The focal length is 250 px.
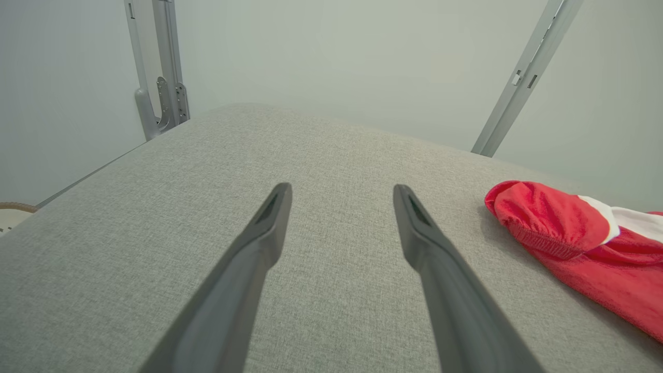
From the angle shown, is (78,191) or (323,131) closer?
(78,191)

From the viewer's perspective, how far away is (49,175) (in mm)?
496

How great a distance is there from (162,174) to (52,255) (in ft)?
0.379

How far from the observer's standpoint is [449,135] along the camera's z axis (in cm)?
75.5

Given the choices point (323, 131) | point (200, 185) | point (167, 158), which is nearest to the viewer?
point (200, 185)

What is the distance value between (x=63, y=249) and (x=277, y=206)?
0.220 meters

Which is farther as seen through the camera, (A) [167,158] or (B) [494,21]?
(B) [494,21]

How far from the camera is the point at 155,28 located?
71.3cm

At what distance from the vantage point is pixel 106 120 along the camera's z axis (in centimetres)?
61.2

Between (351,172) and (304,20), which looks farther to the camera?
(304,20)

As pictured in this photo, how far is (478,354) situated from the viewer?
2.00 inches

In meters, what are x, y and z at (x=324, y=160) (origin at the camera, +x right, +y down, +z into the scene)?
(-0.008, -0.024, 0.336)

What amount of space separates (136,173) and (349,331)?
0.272 meters

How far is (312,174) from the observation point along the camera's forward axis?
1.010ft

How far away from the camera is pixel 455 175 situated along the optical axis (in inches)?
14.33

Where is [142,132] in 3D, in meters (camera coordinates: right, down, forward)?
(-0.565, -0.137, 0.740)

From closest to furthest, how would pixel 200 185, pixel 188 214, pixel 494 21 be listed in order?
1. pixel 188 214
2. pixel 200 185
3. pixel 494 21

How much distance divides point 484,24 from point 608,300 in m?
0.629

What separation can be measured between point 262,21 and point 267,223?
0.770 meters

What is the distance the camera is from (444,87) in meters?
0.688

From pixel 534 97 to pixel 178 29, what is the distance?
103.1 centimetres

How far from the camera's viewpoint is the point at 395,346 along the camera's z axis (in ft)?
0.572

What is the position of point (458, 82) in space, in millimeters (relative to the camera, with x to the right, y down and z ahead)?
(345, -261, 675)
